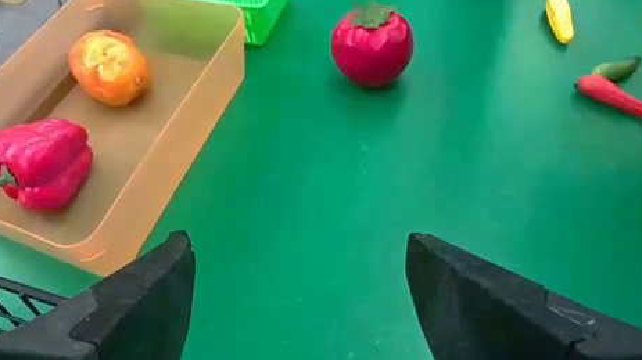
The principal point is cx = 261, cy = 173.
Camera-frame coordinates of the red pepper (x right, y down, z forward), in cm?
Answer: (-16.7, -0.8, 33.1)
